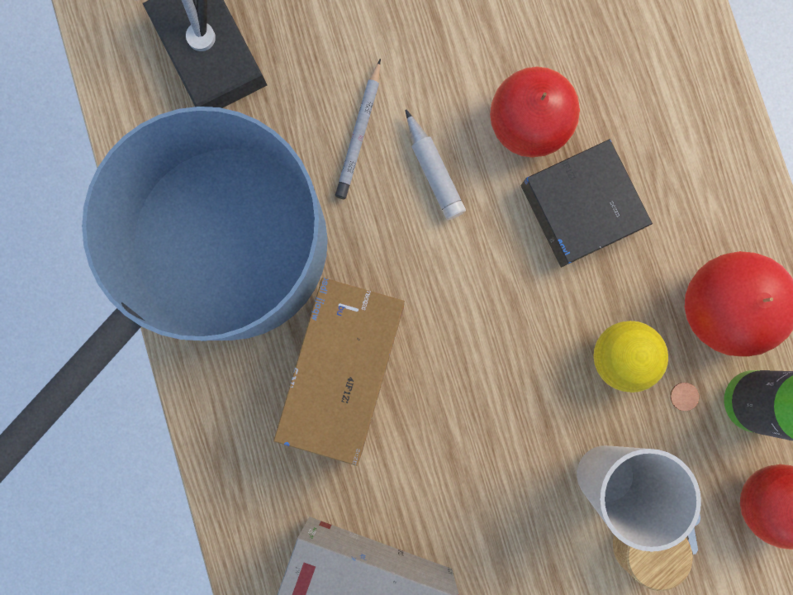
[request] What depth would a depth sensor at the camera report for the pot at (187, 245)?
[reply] Roughly 624 millimetres from the viewpoint.
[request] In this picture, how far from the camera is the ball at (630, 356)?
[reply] The ball at (630, 356) sits about 564 millimetres away.
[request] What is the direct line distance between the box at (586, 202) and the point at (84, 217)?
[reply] approx 384 millimetres
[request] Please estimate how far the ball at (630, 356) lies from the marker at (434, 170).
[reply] ~215 millimetres
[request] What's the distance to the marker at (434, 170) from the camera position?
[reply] 615 millimetres from the camera.
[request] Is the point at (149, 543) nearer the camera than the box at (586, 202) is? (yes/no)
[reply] No.
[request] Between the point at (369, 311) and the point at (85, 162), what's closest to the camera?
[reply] The nearer one is the point at (369, 311).
